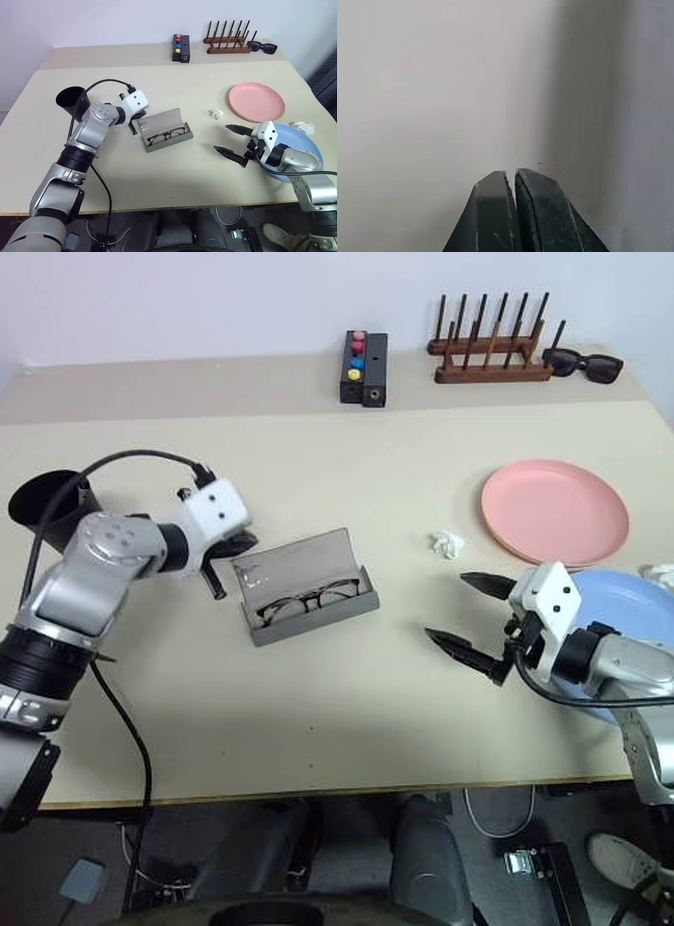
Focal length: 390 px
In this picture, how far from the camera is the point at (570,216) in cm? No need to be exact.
7 cm.
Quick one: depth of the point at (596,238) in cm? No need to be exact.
7 cm.
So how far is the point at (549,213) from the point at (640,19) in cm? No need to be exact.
11 cm.
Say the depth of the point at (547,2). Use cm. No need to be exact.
18 cm.
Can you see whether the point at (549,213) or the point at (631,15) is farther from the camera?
The point at (631,15).
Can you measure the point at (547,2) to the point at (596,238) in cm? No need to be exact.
14 cm.
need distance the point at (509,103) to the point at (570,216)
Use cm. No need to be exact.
10 cm.
